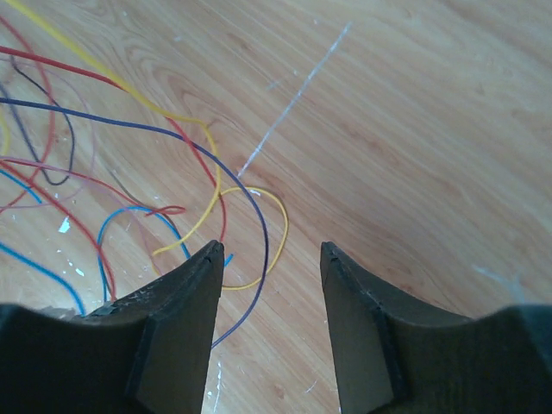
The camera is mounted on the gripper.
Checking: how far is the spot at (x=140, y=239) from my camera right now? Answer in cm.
approximately 26.5 centimetres
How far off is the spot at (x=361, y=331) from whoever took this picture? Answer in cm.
approximately 8.3 centimetres
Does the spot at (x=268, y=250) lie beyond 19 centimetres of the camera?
yes
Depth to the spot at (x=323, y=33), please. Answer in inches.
approximately 11.4 inches
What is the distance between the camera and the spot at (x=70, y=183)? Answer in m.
approximately 0.283 metres
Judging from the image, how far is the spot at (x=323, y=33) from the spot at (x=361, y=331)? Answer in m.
approximately 0.277 metres
